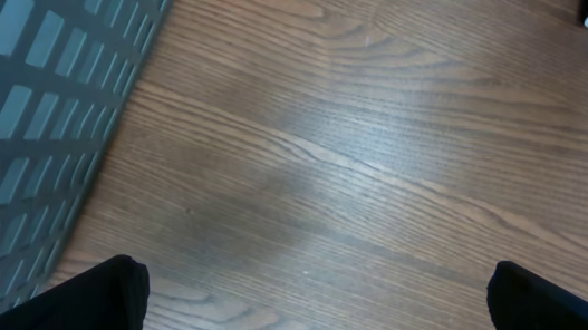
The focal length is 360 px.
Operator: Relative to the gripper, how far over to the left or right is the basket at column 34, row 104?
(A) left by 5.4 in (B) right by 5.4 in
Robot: A
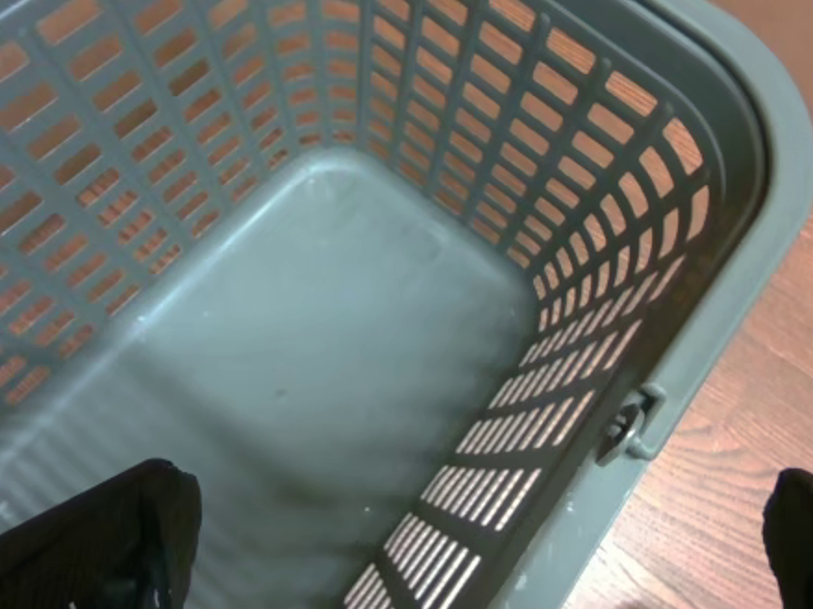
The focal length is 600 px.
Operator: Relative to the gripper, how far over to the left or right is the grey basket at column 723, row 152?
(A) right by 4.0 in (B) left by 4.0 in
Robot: A
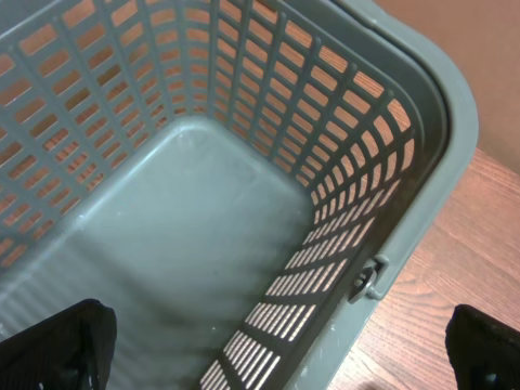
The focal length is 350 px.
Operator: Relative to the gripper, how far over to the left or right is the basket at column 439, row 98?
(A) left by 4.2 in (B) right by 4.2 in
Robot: B
